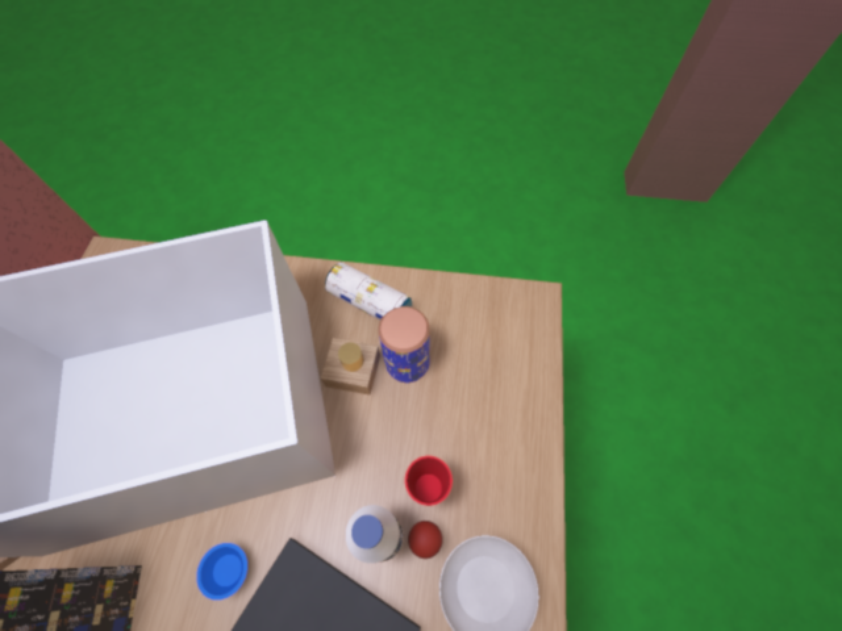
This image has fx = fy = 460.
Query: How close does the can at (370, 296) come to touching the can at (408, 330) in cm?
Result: 2.0 centimeters
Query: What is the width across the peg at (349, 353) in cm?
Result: 3.2 centimeters
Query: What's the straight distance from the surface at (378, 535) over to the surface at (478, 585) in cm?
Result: 19.4 centimeters
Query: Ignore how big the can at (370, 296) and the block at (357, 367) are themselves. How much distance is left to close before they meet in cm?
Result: 4.1 centimeters
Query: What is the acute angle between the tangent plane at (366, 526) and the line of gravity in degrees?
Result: 90 deg
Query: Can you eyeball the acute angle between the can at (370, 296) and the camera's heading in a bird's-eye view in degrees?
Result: 58 deg
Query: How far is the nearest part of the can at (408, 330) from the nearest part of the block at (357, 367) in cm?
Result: 1.0 centimeters
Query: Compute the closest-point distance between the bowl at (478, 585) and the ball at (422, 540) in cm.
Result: 1.3 centimeters
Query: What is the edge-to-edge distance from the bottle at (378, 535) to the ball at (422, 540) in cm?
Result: 0.6 centimeters
